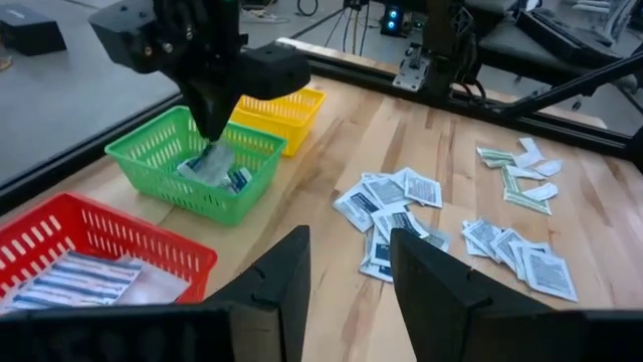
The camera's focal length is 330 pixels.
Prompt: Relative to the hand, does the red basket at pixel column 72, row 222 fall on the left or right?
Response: Looks like left.

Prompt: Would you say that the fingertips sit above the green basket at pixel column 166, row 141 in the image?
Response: No.

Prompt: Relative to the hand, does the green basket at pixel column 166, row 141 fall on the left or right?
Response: Looks like left.

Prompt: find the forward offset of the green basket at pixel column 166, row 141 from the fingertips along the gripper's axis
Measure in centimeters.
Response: Around 28.4 cm forward.

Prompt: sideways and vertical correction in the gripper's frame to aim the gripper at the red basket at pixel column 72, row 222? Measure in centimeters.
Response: The gripper should go 22.4 cm left and 6.9 cm down.

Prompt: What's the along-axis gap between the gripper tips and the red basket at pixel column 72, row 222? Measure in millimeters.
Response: 148 mm from the fingertips.

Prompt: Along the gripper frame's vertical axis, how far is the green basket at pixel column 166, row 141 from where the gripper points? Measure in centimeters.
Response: You'd move 2.9 cm down.

